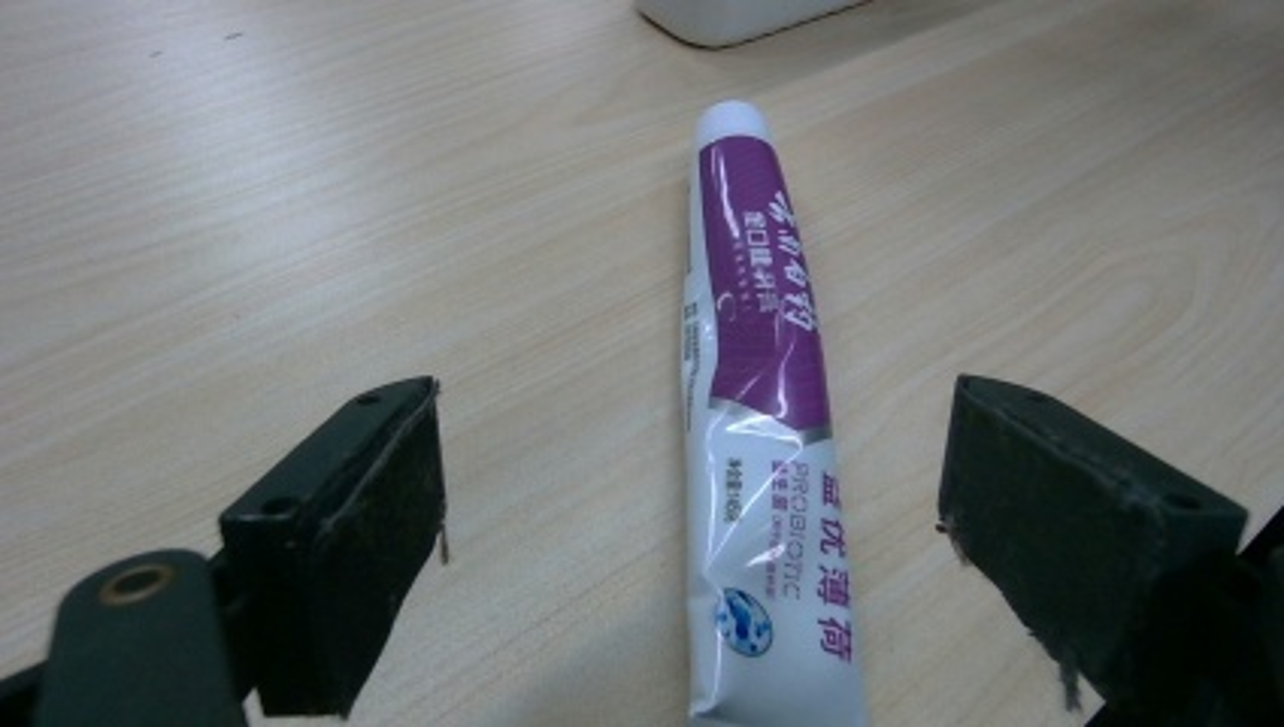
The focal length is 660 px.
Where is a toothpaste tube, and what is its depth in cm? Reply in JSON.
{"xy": [767, 574], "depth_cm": 12.9}
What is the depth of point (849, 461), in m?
0.171
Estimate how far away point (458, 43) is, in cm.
30.2
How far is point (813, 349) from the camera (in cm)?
16.4
